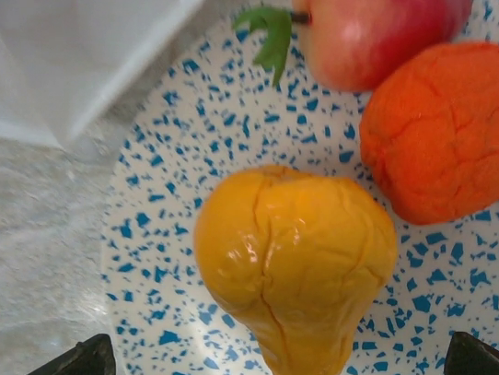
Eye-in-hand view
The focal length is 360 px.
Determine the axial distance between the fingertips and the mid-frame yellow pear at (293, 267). About 0.016m along the axis.
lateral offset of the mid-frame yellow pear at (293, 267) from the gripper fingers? Looks like 0.003m right.
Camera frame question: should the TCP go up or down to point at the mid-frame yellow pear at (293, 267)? Direction: up.
